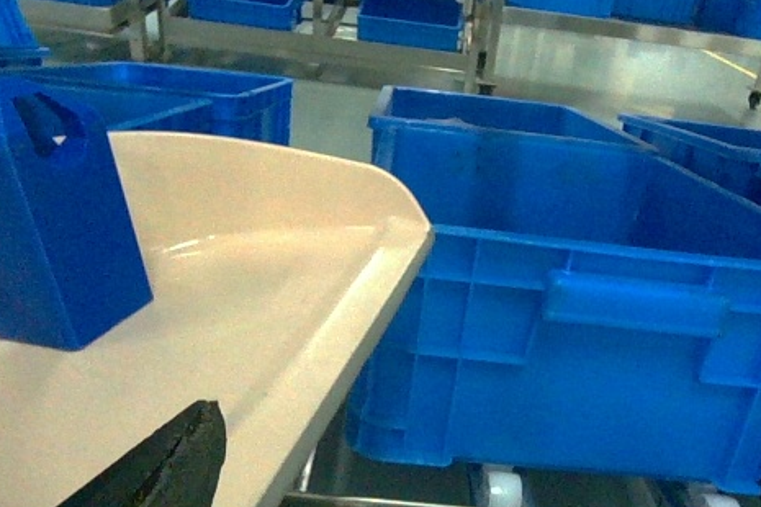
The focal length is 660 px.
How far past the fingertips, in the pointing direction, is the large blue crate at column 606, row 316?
24.5 cm from the fingertips.
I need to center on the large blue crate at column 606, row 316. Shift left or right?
That's right.
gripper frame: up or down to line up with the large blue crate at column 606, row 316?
It's down.
